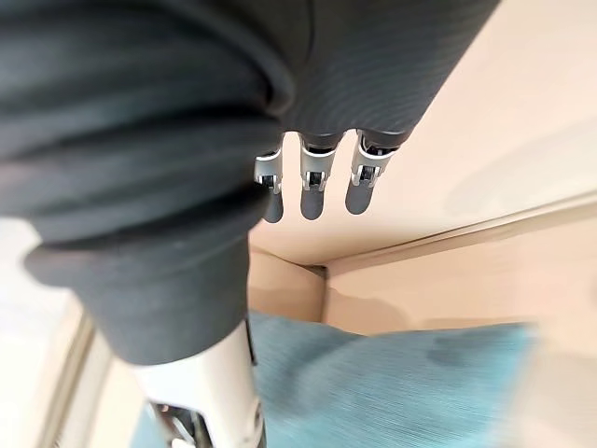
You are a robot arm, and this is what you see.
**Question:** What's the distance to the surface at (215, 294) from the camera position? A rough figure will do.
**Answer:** ~6 centimeters.

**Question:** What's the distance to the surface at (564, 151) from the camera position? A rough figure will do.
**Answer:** ~18 centimeters.

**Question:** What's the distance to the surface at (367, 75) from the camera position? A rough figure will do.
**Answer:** ~7 centimeters.

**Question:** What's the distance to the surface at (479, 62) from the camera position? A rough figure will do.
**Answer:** ~17 centimeters.

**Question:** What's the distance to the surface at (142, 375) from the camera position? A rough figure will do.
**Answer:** ~7 centimeters.

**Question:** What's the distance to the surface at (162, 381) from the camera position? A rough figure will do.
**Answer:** ~7 centimeters.

